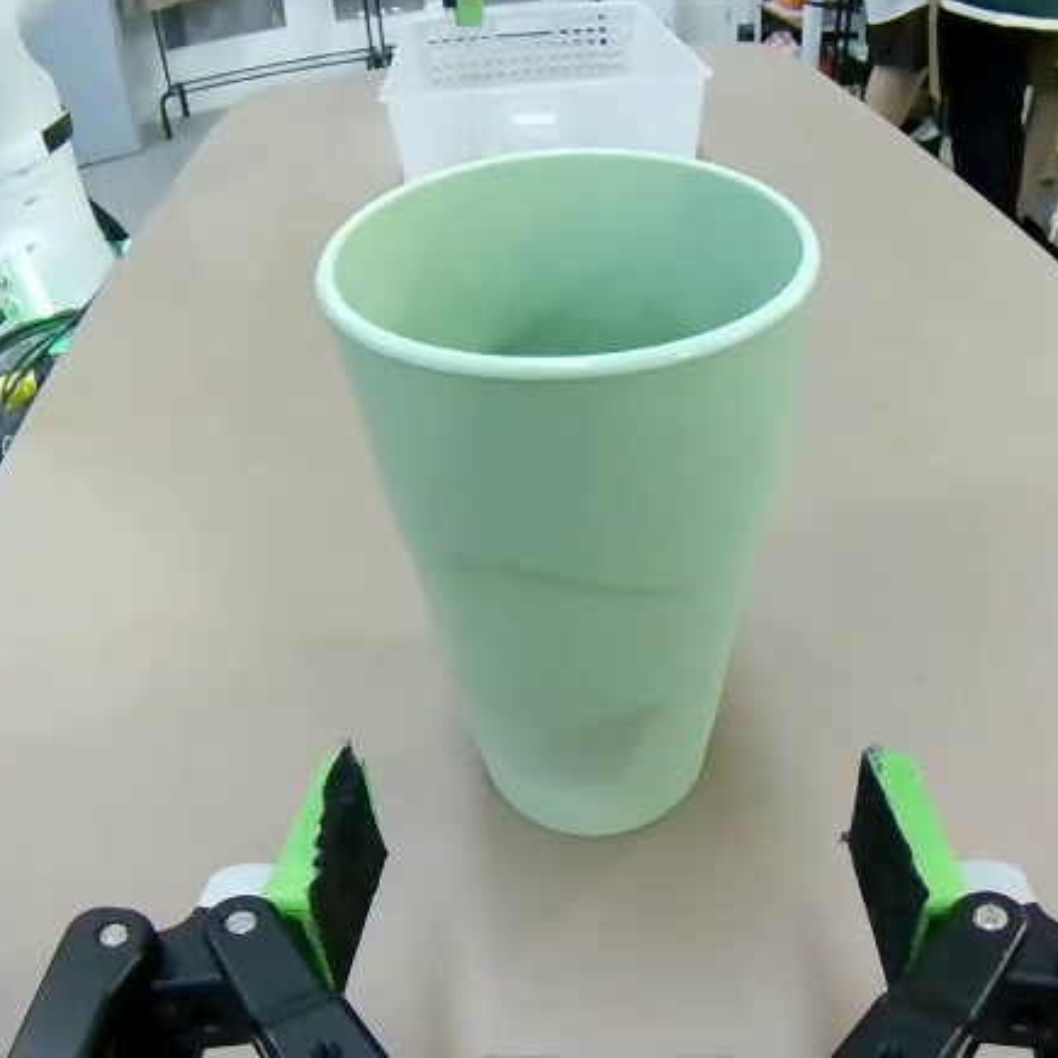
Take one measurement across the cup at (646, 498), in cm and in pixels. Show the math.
Real span ≈ 13.6 cm
Endpoints: (527, 153), (719, 707)
Apparent span = sqrt((719 - 527)^2 + (707 - 153)^2) = 586 px
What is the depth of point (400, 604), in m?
0.29
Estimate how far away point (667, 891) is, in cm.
21.9
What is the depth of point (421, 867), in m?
0.23
